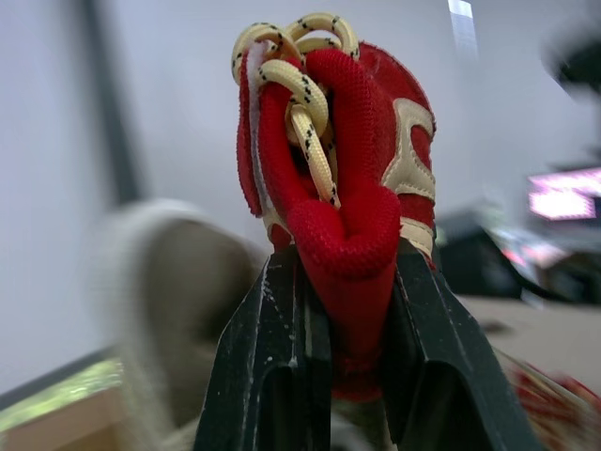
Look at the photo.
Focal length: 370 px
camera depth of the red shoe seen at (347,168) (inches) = 2.9
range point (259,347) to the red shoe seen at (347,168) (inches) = 1.5
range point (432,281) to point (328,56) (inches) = 1.9
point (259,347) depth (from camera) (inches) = 2.3
